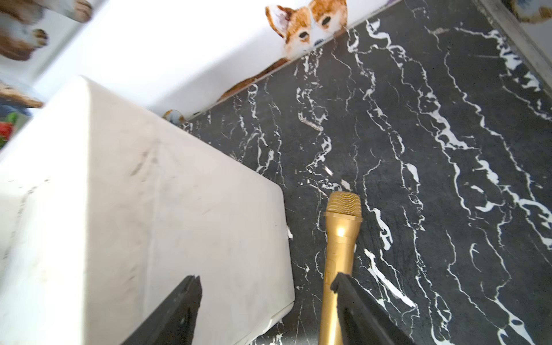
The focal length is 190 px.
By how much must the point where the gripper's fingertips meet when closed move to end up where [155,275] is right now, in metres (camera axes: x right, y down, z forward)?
(-0.076, 0.009, 0.028)

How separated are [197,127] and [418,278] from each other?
518mm

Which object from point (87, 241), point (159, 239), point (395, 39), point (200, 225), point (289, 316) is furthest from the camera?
point (395, 39)

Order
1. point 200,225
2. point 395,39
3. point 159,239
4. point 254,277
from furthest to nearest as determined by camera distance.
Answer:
point 395,39 > point 254,277 > point 200,225 > point 159,239

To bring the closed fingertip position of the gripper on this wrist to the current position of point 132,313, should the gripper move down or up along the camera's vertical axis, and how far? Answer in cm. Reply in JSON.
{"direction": "down", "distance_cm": 2.1}

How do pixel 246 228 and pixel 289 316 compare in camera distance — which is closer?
pixel 246 228

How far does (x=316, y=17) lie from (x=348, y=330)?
0.443 meters

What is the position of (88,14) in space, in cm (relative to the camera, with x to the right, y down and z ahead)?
(-30.2, -25.4, 32.5)

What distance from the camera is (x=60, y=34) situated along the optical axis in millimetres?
345

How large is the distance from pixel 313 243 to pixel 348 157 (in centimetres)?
13.8

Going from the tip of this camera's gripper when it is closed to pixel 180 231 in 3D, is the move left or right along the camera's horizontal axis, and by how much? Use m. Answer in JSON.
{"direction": "left", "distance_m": 0.071}

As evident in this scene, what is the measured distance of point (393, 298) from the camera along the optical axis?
7.2 centimetres

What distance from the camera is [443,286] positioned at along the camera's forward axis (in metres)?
0.221

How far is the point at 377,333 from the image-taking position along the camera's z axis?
0.211 feet

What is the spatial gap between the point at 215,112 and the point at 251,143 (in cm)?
15.7

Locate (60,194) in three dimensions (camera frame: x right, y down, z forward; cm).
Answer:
(-12.1, 1.0, 11.2)

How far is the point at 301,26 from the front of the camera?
37.1 centimetres

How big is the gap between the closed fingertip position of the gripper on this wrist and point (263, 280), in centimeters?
15.0

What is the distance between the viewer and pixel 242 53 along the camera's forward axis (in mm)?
403

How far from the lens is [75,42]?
0.357m

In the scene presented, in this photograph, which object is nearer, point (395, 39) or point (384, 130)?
point (384, 130)

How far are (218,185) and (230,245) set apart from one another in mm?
57

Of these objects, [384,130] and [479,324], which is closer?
[479,324]

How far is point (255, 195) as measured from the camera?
10.17 inches

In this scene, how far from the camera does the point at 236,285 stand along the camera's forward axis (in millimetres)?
186

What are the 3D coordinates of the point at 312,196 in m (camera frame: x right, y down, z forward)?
(0.074, 0.034, 0.320)

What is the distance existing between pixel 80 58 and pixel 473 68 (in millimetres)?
665
